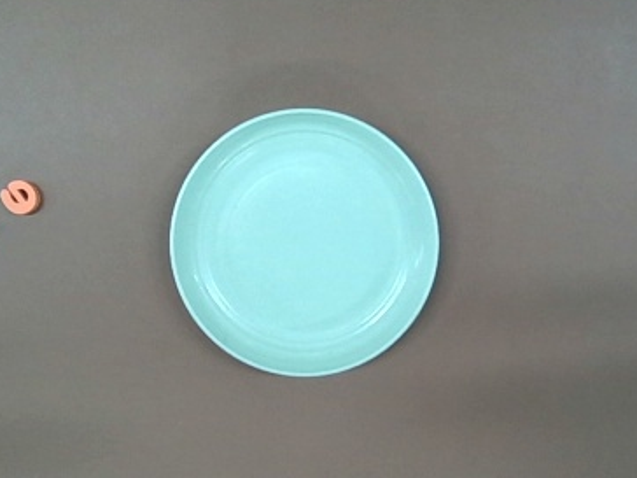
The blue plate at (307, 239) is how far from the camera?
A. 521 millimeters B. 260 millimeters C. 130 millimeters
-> A
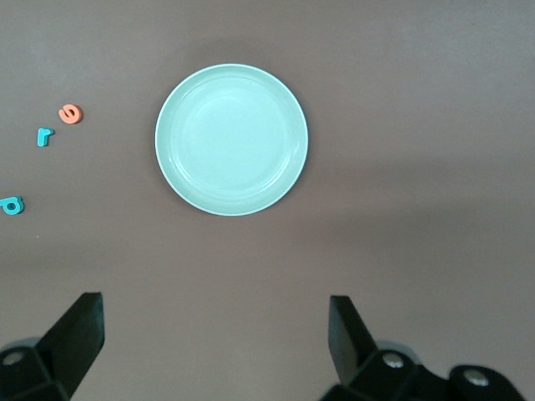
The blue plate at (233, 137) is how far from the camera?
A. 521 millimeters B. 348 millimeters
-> A
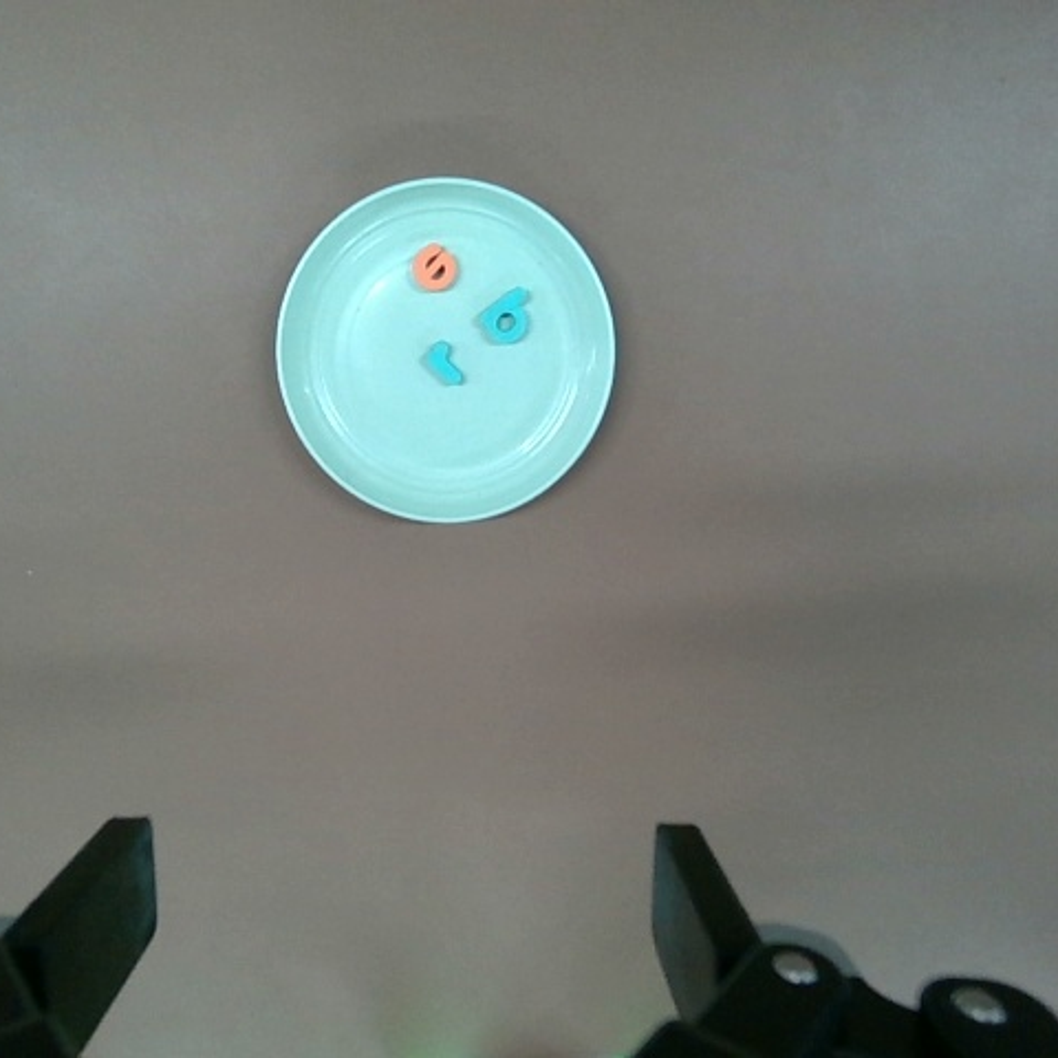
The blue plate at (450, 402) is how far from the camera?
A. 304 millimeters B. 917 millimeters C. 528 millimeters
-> C
